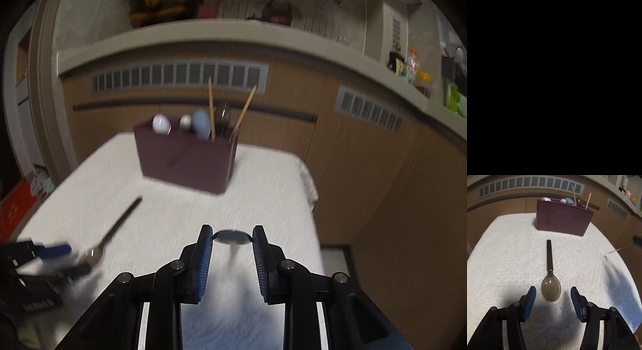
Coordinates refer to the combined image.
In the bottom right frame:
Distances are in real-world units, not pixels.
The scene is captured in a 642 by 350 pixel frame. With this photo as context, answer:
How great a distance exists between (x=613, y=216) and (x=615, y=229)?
0.144m

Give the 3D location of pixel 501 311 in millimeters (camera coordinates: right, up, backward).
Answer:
(-55, -50, -61)

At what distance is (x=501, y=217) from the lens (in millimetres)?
311

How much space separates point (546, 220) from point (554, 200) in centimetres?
9.5

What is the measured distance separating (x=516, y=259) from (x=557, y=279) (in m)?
0.101

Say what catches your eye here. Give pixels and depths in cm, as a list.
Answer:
- dark translucent spoon (551, 282): 14.6 cm
- white tablecloth (498, 255): 16.7 cm
- maroon utensil holder (562, 218): 23.1 cm

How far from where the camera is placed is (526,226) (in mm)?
270

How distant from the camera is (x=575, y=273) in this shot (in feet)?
0.573

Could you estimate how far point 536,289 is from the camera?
0.137 meters

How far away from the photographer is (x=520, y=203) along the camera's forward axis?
0.323 meters

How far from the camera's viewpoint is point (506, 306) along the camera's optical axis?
0.105 meters

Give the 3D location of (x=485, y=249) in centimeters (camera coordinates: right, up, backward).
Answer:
(-19.3, 4.0, -17.2)

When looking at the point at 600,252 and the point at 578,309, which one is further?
the point at 600,252

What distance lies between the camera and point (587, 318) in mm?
60

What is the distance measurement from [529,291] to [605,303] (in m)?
0.155

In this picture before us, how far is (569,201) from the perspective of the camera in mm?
236

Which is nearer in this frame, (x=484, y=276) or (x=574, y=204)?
(x=484, y=276)

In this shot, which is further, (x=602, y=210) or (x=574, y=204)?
(x=602, y=210)
